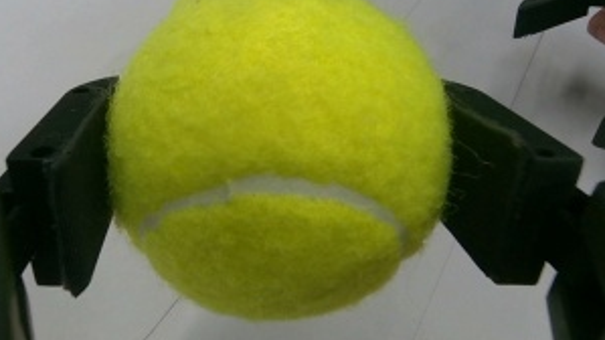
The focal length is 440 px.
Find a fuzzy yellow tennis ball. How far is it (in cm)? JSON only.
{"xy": [278, 142], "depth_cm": 6.8}
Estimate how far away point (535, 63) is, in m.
0.326
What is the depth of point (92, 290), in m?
0.182
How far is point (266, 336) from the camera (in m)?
0.183
